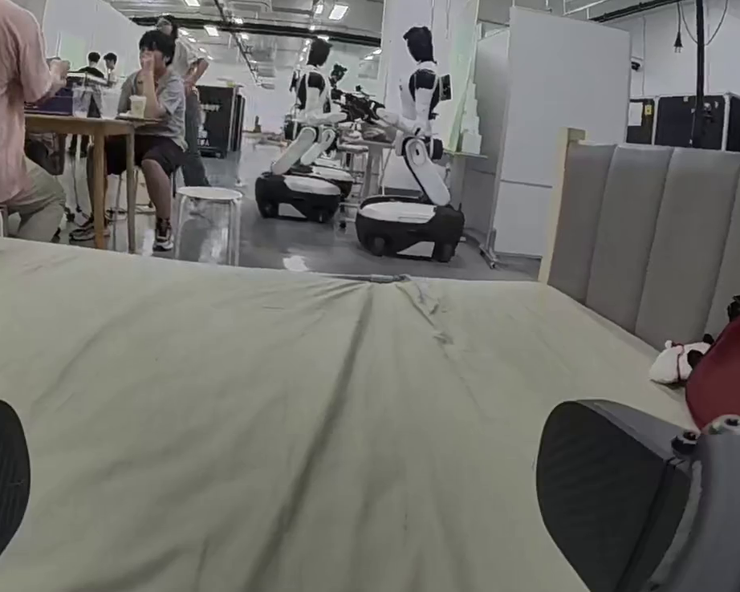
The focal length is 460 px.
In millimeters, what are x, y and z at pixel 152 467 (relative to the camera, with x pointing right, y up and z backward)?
(-181, -161, -363)

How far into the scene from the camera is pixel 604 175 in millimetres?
870

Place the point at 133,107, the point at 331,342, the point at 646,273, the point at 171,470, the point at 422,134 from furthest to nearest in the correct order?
1. the point at 422,134
2. the point at 133,107
3. the point at 646,273
4. the point at 331,342
5. the point at 171,470

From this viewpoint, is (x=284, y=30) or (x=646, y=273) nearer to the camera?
(x=646, y=273)

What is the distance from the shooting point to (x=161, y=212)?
92.99 inches

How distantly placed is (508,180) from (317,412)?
9.230ft

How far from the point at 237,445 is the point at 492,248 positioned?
2.931 metres

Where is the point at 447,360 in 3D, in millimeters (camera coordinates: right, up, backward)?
(113, -96, -667)

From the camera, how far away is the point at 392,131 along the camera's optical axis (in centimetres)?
300.5

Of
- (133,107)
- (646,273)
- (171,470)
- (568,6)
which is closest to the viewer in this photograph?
(171,470)

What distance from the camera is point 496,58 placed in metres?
2.999

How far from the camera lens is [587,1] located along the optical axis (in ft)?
22.465

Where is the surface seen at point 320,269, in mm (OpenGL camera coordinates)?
(-277, 145, -2576)

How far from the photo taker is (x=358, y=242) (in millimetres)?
3257

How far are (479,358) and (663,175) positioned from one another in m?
0.468

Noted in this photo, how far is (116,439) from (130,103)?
2110 millimetres

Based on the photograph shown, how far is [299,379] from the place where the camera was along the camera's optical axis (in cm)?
55.7

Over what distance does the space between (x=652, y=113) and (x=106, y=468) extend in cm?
476.6

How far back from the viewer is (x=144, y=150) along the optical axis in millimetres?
2258

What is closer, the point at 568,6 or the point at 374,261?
the point at 374,261

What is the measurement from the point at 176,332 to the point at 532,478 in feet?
1.580

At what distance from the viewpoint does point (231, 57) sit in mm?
7110

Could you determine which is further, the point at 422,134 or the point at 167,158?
the point at 422,134
